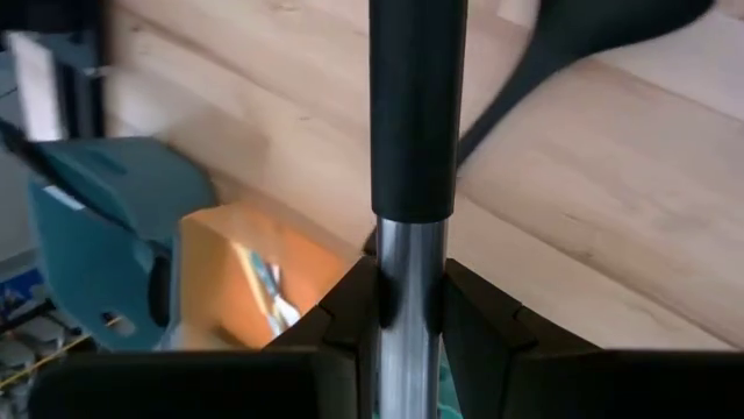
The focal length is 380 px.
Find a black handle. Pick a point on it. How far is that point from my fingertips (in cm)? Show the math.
Where the fingertips would meet: at (409, 278), depth ≈ 11.0 cm
Black handle: at (416, 27), depth ≈ 7.4 cm
Ahead = object depth − fingertip depth = 7.4 − 11.0 = -3.6 cm
Right of the fingertips ≈ -0.2 cm
Down from the fingertips ≈ -5.6 cm
Distance = √(ahead² + right² + down²) = √((-3.6)² + (-0.2)² + (-5.6)²) = 6.7 cm
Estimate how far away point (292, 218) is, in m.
0.43
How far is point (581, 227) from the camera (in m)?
0.30
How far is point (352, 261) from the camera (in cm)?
41.6
